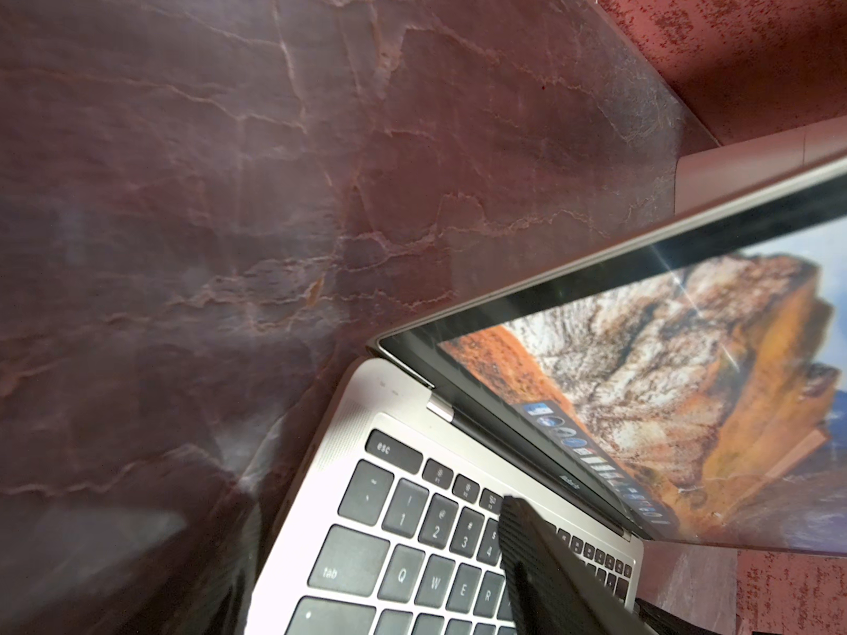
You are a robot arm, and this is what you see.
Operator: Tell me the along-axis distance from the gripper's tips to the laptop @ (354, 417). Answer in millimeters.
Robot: 22
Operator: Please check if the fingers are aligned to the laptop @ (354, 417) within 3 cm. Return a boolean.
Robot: true
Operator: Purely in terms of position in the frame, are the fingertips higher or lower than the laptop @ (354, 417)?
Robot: lower
